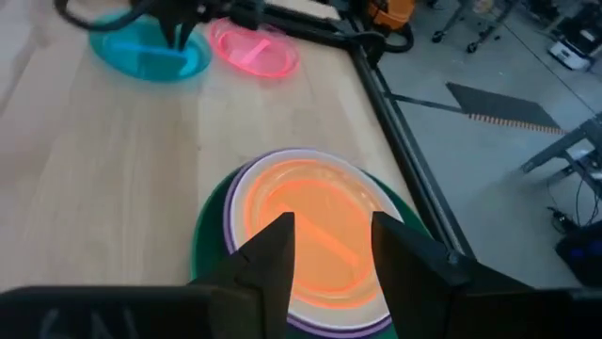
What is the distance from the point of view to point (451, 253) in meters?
0.072

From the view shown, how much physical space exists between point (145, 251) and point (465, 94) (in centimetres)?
316.5

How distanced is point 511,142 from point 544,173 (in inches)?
13.76

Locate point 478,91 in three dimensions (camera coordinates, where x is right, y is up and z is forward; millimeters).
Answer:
(1750, 790, 2993)

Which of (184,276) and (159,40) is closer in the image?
(184,276)

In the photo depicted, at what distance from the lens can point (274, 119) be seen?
0.433 metres

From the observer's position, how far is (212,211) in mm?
263

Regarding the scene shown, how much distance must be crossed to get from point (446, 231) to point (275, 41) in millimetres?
424

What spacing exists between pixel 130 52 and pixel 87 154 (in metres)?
0.177

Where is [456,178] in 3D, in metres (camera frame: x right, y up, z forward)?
(1.029, -0.048, 2.015)

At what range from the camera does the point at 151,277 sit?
25.9cm

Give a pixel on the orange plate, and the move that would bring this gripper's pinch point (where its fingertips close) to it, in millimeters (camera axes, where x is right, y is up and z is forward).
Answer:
(315, 234), offset (2, -44, 188)

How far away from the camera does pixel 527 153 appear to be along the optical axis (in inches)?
101.49

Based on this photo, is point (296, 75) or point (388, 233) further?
point (296, 75)

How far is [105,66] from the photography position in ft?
1.248

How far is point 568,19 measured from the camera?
425.6cm

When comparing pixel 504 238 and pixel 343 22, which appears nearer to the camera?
pixel 343 22

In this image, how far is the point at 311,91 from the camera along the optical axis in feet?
1.658
